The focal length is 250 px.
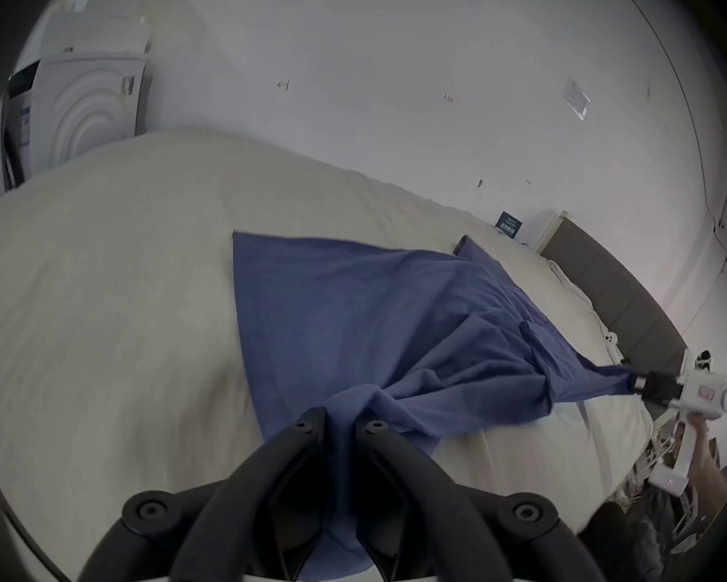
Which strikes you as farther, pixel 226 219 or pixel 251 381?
pixel 226 219

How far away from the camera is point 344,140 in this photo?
0.93 meters

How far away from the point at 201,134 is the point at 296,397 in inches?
38.58

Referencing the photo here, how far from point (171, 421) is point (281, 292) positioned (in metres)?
0.15

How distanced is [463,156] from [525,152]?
38.1 cm

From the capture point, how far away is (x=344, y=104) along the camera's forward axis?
833 millimetres

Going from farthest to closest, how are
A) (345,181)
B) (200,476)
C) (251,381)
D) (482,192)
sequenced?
(482,192)
(345,181)
(251,381)
(200,476)

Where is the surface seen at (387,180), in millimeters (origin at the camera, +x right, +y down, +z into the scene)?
(111, -494, 1060)

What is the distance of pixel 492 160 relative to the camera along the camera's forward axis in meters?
1.04

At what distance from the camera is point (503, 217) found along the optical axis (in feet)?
4.07

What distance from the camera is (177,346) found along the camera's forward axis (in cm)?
15.9

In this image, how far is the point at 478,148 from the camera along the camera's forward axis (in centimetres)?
99.7

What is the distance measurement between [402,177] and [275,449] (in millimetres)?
1159

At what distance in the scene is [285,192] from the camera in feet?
1.49

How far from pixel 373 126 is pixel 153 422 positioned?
1118 millimetres

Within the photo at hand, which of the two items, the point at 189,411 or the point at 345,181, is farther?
the point at 345,181

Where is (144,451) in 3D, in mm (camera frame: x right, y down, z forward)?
(-134, 100, 95)

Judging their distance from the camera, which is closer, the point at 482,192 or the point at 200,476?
the point at 200,476

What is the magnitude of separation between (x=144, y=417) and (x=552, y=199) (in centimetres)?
177.7

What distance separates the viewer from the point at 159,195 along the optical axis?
0.29 meters

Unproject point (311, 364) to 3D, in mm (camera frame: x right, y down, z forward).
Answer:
(-40, 58, 190)

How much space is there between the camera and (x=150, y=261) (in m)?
0.20

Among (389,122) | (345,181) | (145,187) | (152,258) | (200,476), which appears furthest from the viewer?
(389,122)
